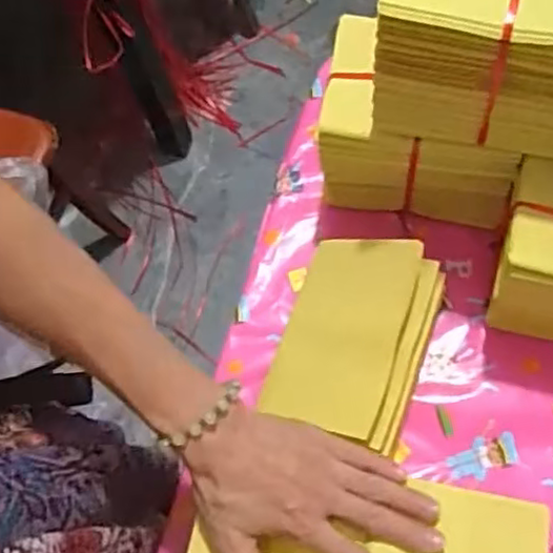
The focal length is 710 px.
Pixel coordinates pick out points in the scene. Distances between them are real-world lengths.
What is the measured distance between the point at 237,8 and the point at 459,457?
1377 mm

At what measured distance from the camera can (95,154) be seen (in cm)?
162.4

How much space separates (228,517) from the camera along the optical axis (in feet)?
1.516

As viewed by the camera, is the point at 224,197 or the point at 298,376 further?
the point at 224,197

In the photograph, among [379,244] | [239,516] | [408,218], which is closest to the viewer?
[239,516]

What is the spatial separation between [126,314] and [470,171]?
302mm

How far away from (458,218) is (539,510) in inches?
10.29

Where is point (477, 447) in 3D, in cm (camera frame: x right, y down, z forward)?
(16.8, 14.2, 58.6)

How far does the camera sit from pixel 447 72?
0.452m

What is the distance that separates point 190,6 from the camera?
5.591ft

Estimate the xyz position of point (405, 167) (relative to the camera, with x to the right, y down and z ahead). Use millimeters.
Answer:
(107, -90, 577)

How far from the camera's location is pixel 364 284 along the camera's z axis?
57.9 centimetres

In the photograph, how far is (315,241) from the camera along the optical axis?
0.654 metres

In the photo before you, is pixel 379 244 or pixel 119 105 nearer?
pixel 379 244

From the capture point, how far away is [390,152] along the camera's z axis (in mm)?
561

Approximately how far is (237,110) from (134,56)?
0.278 metres

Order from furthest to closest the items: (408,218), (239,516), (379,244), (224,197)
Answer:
1. (224,197)
2. (408,218)
3. (379,244)
4. (239,516)

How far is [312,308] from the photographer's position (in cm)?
61.0

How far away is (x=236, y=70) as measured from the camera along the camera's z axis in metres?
1.659

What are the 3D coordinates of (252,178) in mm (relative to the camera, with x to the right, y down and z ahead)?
(-50, -212, 1525)

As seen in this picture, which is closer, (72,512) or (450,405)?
(72,512)

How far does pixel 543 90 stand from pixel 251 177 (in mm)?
1110

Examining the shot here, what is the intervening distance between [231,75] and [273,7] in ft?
0.870
